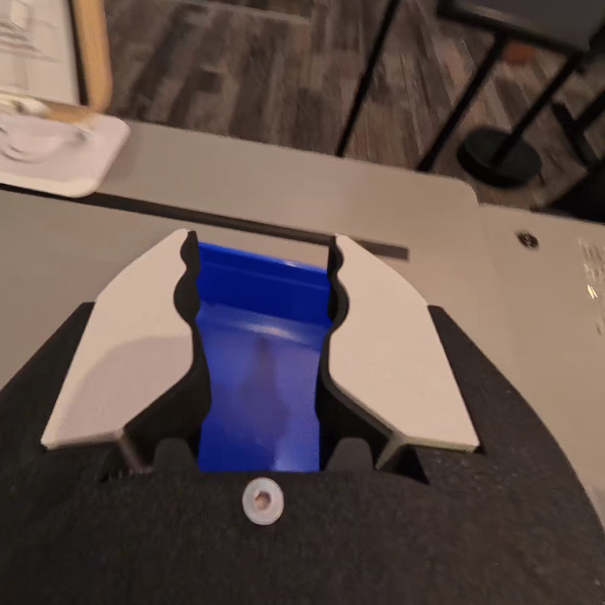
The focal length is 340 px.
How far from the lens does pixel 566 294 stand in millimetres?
552

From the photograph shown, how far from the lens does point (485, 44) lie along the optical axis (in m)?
2.388

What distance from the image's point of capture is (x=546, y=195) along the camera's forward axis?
5.676 feet

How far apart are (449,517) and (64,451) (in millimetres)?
61

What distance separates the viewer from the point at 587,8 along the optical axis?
48.3 centimetres

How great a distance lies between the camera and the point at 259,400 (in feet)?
1.170

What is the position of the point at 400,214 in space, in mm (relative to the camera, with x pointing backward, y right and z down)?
(-514, 138, -137)

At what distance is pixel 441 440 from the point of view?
67 millimetres

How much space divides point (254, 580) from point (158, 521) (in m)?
0.014

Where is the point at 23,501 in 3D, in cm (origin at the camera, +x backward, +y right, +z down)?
(-5.1, -4.2, 2.9)

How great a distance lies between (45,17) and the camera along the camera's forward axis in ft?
0.803

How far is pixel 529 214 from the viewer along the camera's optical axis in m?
0.618

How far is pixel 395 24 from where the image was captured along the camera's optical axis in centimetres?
233.8

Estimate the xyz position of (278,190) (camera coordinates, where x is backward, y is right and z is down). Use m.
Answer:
(-0.486, -0.041, -0.171)
